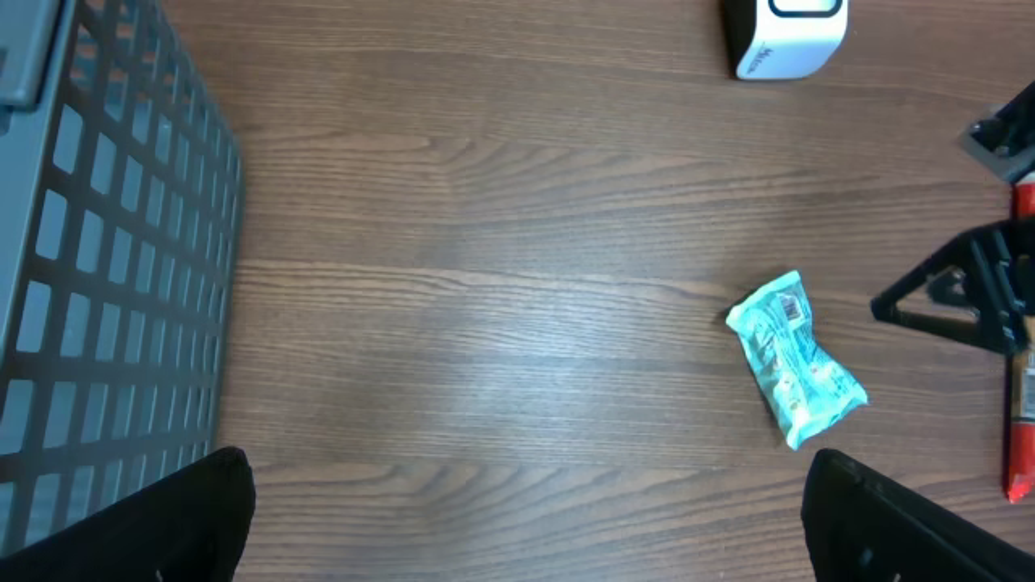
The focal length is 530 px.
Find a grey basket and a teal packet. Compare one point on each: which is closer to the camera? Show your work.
Grey basket: at (120, 154), depth ≈ 24.5 cm
Teal packet: at (814, 393), depth ≈ 43.9 cm
Depths: 24.5 < 43.9
Answer: grey basket
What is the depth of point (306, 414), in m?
0.416
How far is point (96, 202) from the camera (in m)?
0.228
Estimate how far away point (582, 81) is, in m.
0.504
